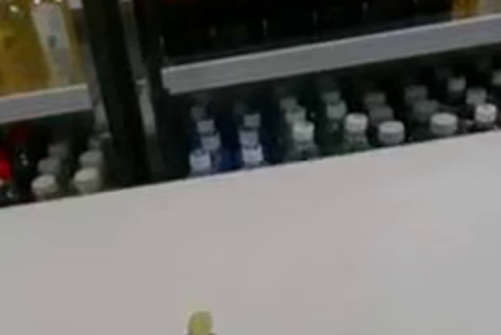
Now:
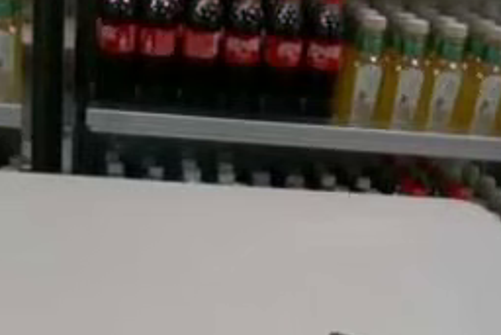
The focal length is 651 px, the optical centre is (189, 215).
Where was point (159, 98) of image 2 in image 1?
[242, 37]
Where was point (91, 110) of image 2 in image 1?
[165, 71]
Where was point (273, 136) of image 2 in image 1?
[386, 50]
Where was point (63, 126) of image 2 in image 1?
[140, 98]
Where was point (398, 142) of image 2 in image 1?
out of view
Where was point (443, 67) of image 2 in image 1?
out of view
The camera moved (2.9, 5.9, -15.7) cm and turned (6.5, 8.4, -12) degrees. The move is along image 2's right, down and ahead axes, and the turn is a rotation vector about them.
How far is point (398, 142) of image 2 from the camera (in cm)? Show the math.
Same point in image 1: out of view, so can't triangulate
Depth ≈ 114.8 cm
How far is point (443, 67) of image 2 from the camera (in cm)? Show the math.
Same point in image 1: out of view, so can't triangulate
Depth ≈ 113.0 cm
